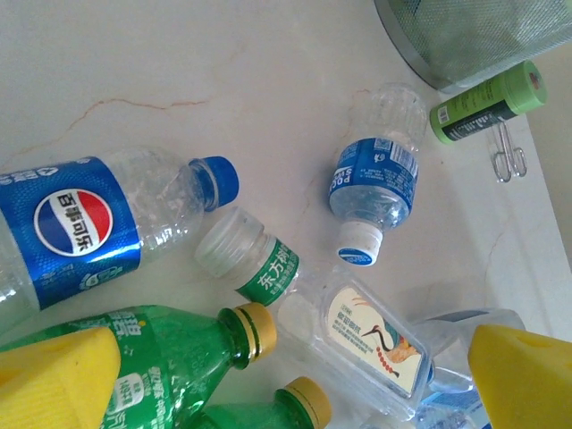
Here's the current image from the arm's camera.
Does the dark green-topped tube at <487, 103> fit in 0.03 metres of space side to side?
no
What's the spatial distance between the yellow-capped green bottle at <179, 349> and the dark green-topped tube at <487, 103>? (Unit: m)
approx. 0.384 metres
The dark green-topped tube at <487, 103> — depth? (Unit: m)
approx. 0.370 metres
For this image, determine the depth of the Pepsi-label bottle at <81, 224>. (Unit: m)
approx. 0.136 metres
